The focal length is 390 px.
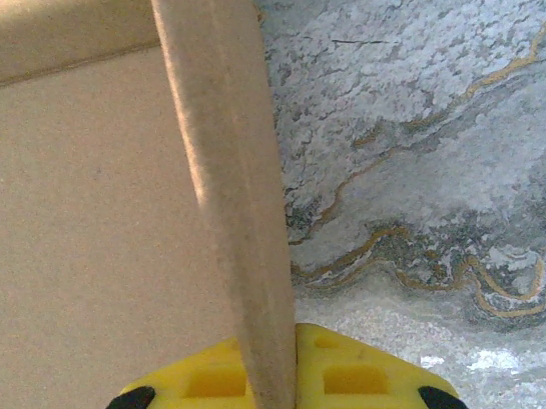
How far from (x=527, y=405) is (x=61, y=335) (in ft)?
0.485

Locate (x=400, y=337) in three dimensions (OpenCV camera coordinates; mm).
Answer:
(37, 39, 115)

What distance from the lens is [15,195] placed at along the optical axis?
0.129 m

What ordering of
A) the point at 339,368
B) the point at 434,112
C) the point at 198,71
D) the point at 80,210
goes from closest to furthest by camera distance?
the point at 198,71
the point at 339,368
the point at 434,112
the point at 80,210

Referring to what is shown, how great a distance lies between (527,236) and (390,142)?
0.141ft

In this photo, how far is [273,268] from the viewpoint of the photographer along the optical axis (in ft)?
0.216

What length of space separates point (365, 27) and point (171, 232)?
7.9 cm

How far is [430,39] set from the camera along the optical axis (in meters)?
0.097

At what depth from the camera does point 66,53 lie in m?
0.109

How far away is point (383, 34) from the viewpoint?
3.93 inches

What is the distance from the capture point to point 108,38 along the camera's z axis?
103 mm

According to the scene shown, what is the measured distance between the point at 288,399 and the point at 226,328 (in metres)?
0.058

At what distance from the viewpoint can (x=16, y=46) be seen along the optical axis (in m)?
0.105

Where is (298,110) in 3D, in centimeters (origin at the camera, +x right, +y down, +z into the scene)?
(0.7, -2.7, 11.0)

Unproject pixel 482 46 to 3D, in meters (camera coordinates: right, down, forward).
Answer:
(0.052, -0.039, 0.094)

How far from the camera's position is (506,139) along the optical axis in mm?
97

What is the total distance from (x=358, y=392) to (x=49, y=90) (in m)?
0.117

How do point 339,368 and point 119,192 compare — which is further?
point 119,192

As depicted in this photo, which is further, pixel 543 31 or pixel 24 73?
pixel 24 73

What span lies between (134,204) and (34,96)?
0.149ft

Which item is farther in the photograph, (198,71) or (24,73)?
(24,73)

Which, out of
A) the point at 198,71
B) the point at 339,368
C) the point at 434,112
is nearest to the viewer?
the point at 198,71

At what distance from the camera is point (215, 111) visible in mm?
52
